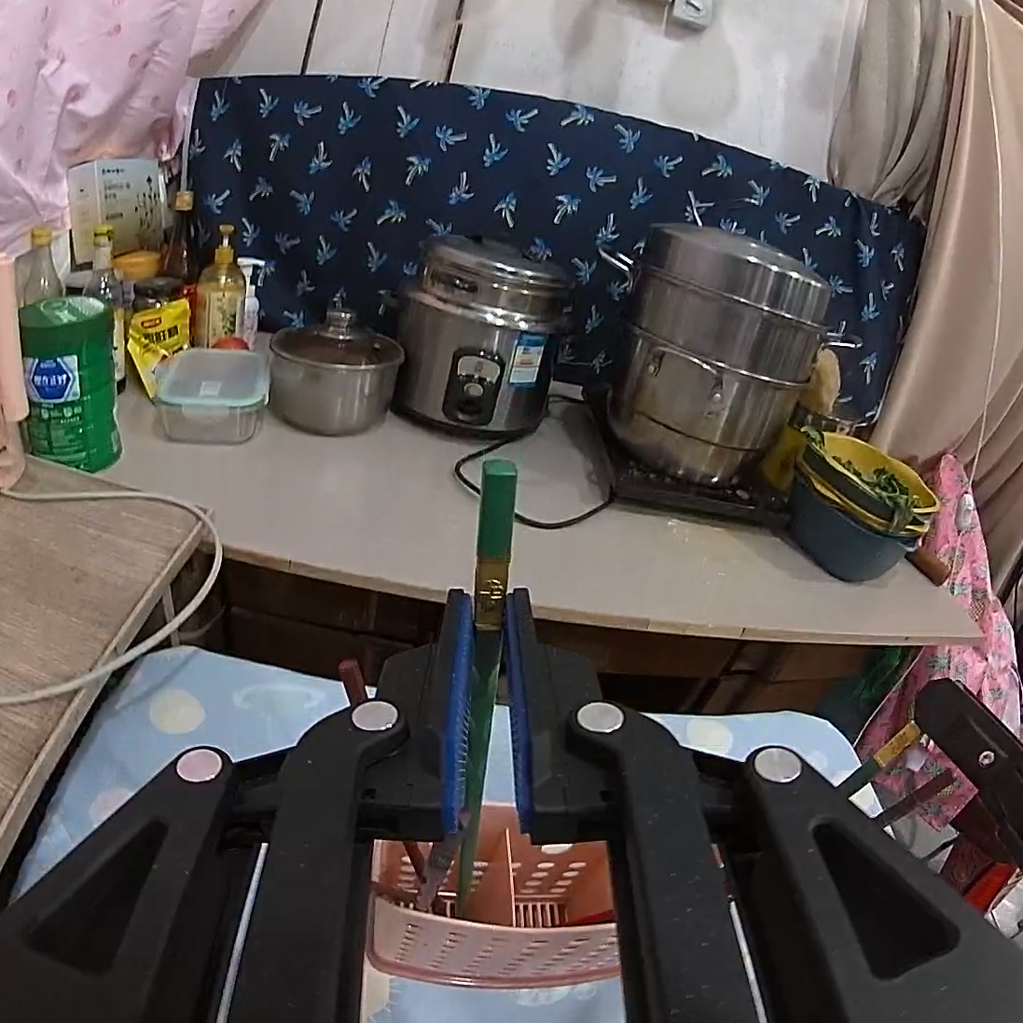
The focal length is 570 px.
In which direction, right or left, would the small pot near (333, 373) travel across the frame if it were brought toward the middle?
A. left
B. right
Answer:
B
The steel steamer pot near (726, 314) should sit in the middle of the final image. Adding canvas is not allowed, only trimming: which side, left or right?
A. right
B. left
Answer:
B
